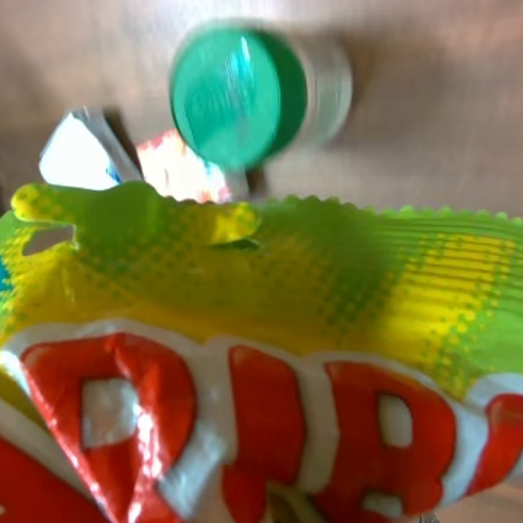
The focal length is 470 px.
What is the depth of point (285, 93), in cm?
20.6
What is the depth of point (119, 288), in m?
0.081
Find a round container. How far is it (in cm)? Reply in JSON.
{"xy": [259, 79], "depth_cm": 20.7}
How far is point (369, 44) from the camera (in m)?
0.254
